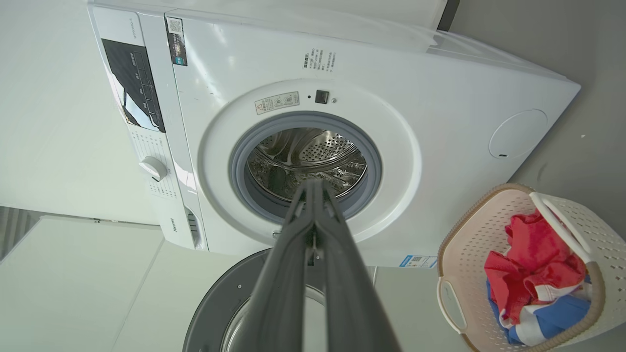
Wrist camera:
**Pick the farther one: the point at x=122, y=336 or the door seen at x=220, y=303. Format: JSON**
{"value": "point at x=122, y=336"}

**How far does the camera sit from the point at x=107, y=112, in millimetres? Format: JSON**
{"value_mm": 953}

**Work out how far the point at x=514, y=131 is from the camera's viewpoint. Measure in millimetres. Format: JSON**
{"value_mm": 457}

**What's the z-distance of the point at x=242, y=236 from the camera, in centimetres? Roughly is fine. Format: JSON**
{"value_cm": 66}

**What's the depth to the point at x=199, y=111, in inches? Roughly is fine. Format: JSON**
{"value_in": 17}

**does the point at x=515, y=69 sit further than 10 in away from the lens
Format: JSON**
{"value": true}

